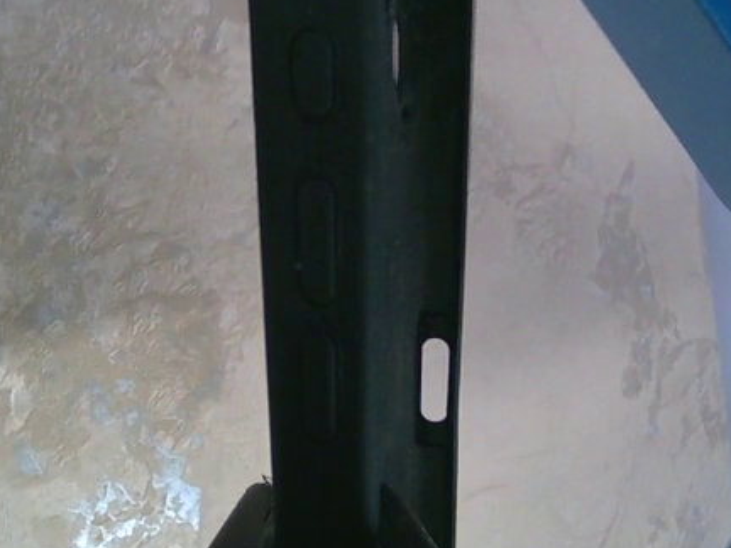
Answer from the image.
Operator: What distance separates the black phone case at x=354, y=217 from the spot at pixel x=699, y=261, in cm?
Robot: 63.3 centimeters
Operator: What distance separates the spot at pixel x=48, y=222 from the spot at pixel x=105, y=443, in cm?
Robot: 6.7 centimeters
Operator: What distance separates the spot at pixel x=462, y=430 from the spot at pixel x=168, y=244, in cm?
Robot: 18.1 centimeters
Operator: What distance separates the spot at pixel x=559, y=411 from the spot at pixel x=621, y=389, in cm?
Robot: 9.3 centimeters
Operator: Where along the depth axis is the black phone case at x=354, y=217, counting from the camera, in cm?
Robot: 5.7 centimeters
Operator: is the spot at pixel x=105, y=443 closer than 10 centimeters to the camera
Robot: nope
